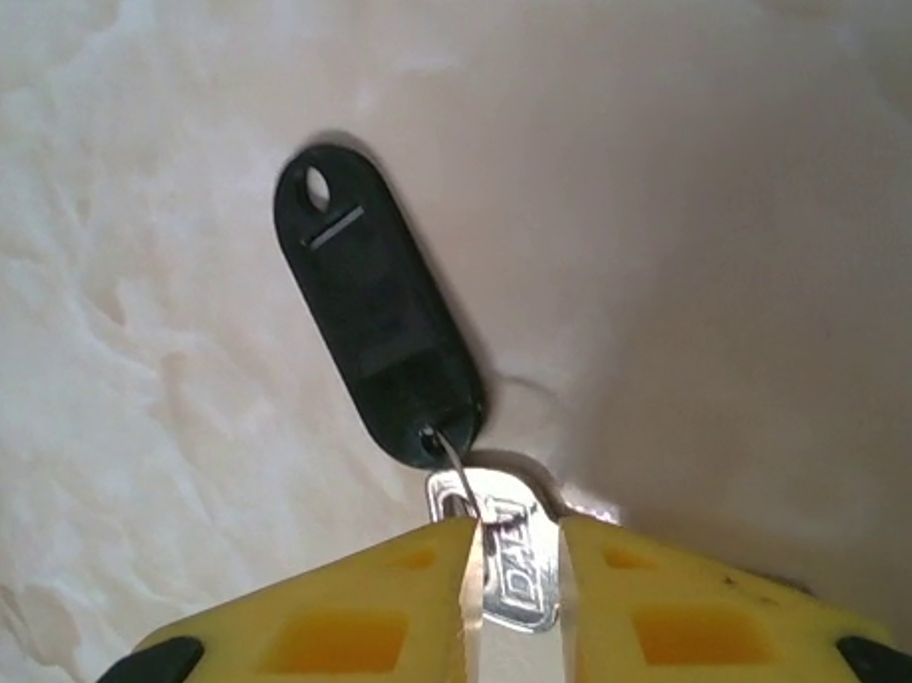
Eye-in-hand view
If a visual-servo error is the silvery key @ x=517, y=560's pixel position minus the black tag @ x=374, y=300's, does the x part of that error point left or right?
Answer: Right
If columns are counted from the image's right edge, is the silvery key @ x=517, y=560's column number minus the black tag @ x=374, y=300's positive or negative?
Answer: Negative
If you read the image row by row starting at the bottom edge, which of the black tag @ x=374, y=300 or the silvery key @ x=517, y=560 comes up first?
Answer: The silvery key
